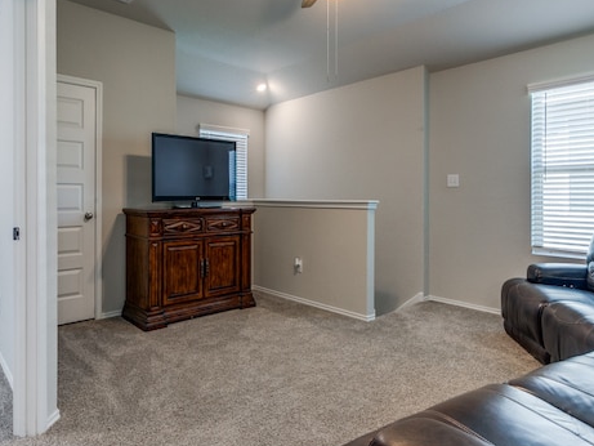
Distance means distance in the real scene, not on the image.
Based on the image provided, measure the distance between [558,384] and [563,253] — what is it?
2463mm

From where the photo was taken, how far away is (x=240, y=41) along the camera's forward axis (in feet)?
13.4

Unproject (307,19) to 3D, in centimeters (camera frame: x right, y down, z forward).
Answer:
(9, -193, 361)

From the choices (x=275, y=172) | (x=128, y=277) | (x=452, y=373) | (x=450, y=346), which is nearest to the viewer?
(x=452, y=373)

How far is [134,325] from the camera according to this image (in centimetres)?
339

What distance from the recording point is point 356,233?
144 inches

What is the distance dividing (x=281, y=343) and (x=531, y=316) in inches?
68.0

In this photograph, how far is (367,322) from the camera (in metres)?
3.57

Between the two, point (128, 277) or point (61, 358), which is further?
point (128, 277)

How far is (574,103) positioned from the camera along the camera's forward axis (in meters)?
3.43

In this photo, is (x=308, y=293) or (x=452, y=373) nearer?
(x=452, y=373)

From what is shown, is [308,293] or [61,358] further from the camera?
[308,293]

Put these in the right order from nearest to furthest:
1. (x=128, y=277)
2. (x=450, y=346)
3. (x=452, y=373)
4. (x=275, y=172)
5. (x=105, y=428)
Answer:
(x=105, y=428) → (x=452, y=373) → (x=450, y=346) → (x=128, y=277) → (x=275, y=172)

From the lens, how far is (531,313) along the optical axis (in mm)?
2758

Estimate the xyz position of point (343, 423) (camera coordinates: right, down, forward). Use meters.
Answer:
(0.22, 0.97, 2.01)

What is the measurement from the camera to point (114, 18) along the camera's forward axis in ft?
11.2

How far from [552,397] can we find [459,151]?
10.1ft

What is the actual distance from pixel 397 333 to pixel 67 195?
3.01 m

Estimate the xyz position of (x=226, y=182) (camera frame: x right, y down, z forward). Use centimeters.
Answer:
(-74, -43, 401)

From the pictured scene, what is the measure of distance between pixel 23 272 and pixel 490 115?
401 centimetres

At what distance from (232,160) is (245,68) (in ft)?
5.28

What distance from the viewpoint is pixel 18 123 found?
5.79 feet

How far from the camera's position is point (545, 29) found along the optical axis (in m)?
3.33
